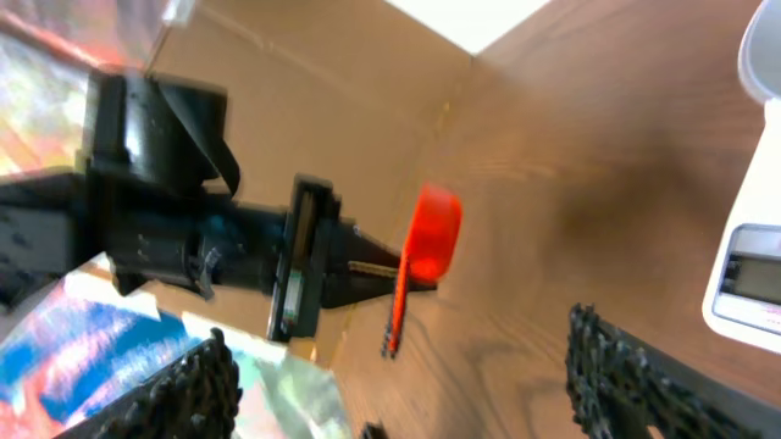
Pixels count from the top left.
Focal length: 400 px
Along the approach direction, how far must the gripper still advance to reach the orange-red scoop at [430, 245]? (Unit: centimetres) Leave out the unit. 14.2
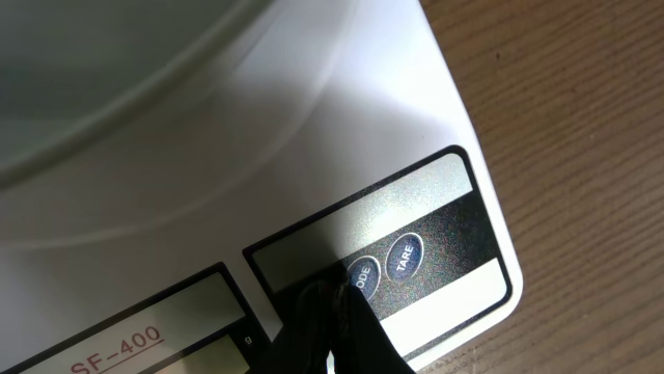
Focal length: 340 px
Along the approach direction, how far must the gripper still advance to reach the scale at [266, 164]? (Unit: centimetres) Leave out the unit. 1.0
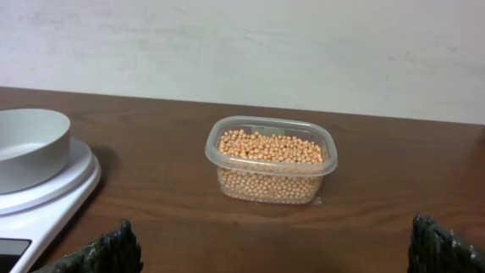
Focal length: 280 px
Along the approach direction, how far must the gripper still advance to reach the scale at [38, 208]? (Unit: centimetres) Leave out the unit. 16.1
